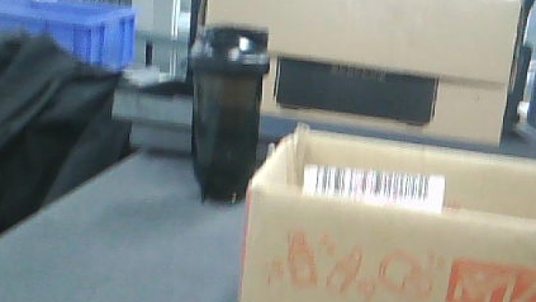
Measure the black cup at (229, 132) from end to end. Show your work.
Actual size ≈ 20.9 cm
Edges: (229, 27), (229, 201)
Apparent size = 201 - 27 = 174 px
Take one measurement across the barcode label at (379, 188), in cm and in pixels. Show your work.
Actual size ≈ 10.0 cm
Edges: (305, 182), (443, 194)
Apparent size = sqrt((443 - 305)^2 + (194 - 182)^2) = 139 px
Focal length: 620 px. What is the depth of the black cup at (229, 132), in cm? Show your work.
Depth = focal length * actual size / apparent size = 620 * 20.9 / 174 = 74.5 cm
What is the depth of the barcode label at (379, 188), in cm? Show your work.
Depth = focal length * actual size / apparent size = 620 * 10.0 / 139 = 44.6 cm
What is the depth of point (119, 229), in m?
0.657
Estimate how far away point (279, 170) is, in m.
0.363
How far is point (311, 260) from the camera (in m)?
0.305
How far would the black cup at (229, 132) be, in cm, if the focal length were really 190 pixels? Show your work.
Depth = focal length * actual size / apparent size = 190 * 20.9 / 174 = 22.8 cm
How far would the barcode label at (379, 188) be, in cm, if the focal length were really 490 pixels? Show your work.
Depth = focal length * actual size / apparent size = 490 * 10.0 / 139 = 35.3 cm
